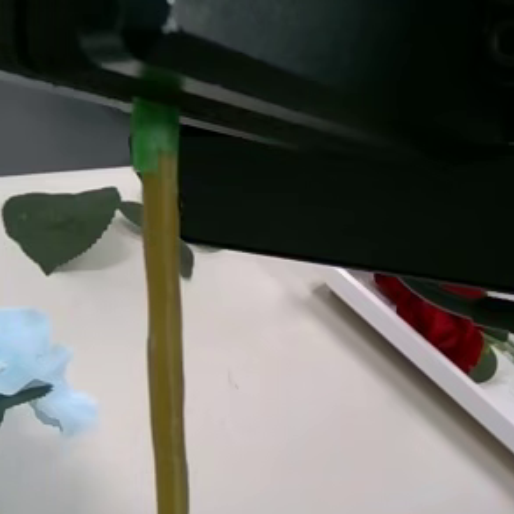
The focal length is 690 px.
the serrated leaf at pixel (49, 232) est. width:
7.0 centimeters
farther one between the serrated leaf at pixel (49, 232) and the red bloom at pixel (464, 344):
The red bloom
